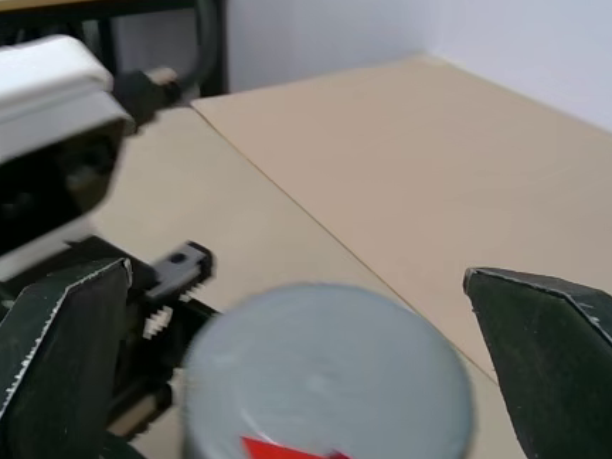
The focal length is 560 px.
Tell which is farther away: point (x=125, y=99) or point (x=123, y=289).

Point (x=125, y=99).

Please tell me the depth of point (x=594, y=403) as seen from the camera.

Approx. 2.8 in.

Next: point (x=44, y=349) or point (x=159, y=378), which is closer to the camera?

Point (x=44, y=349).

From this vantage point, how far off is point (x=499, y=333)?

Approx. 3.7 in.

